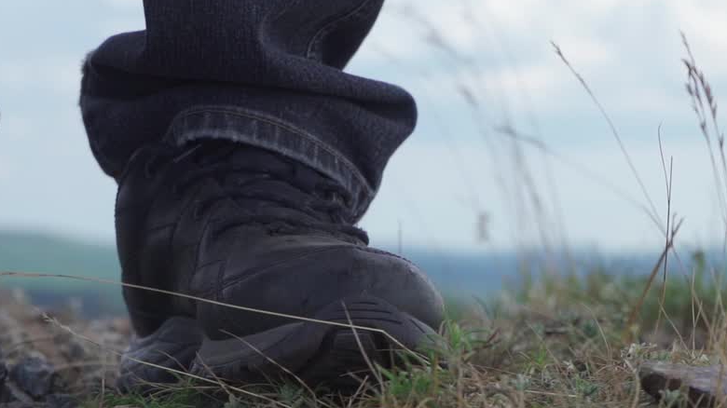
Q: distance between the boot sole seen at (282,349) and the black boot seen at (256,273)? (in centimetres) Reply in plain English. roughly 6.4 centimetres
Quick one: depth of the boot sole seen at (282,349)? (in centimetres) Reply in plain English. Maybe 82.2 centimetres.
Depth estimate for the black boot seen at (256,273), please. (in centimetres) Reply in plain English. It's about 86.6 centimetres away.
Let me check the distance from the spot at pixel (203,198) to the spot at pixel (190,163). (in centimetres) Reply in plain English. My estimate is 3.1 centimetres.
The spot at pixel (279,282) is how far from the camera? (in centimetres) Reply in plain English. The camera is 85.5 centimetres from the spot at pixel (279,282).
